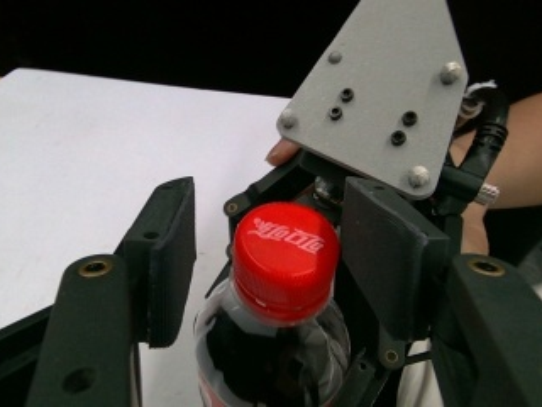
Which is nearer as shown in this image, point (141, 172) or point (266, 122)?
point (141, 172)

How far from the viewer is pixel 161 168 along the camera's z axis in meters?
0.409

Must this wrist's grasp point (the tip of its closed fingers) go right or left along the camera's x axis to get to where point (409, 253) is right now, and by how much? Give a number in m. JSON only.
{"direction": "right", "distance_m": 0.026}

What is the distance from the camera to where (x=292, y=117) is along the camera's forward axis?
12.4 centimetres

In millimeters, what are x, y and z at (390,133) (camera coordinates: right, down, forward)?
(36, -22, 116)

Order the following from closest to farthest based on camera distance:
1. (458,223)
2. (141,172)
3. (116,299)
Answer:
(116,299) < (458,223) < (141,172)

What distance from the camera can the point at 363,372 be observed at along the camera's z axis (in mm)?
152

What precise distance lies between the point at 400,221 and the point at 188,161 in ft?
1.200

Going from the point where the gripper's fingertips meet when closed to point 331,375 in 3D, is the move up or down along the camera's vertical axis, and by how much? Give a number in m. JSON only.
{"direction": "down", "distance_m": 0.060}

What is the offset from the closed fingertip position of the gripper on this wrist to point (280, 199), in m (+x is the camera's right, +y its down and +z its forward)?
(0.002, -0.004, 0.075)

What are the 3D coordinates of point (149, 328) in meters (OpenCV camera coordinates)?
(-0.027, 0.027, 0.079)

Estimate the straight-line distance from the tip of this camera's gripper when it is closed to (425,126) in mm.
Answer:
51

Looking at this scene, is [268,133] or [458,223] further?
[268,133]

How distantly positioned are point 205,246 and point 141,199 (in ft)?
0.302

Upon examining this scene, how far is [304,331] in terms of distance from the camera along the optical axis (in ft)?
0.402

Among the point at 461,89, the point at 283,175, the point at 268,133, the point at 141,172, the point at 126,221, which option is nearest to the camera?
the point at 461,89

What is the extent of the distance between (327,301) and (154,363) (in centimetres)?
20.8

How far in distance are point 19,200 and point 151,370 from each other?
0.231 metres

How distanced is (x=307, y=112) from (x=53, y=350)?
0.331ft

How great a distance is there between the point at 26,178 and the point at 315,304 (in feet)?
1.284

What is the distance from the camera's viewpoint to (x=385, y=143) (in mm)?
115

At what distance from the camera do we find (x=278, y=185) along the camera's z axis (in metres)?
0.183

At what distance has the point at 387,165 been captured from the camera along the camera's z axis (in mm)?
113

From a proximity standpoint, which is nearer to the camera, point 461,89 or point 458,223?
point 461,89

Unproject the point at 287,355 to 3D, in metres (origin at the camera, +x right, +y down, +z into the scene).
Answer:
(0.005, 0.050, 0.122)

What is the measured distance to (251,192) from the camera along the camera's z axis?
0.608 feet

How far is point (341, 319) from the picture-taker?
0.142m
